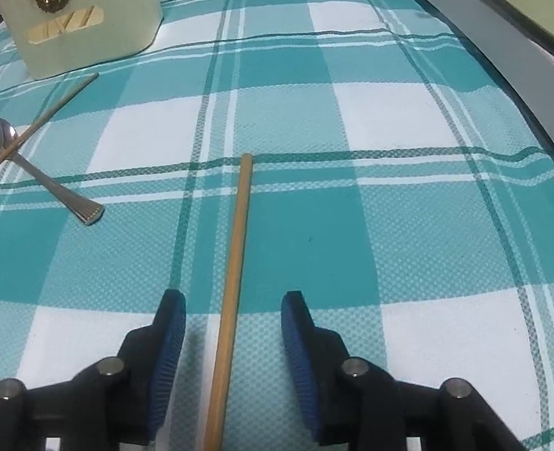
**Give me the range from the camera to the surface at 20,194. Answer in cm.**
About 20.6 cm

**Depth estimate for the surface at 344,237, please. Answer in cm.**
About 17.4 cm

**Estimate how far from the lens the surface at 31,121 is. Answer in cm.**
About 26.0 cm

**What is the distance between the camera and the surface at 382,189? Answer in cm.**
About 19.0 cm

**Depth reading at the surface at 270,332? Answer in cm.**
About 14.8 cm

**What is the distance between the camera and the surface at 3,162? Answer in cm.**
About 22.7 cm

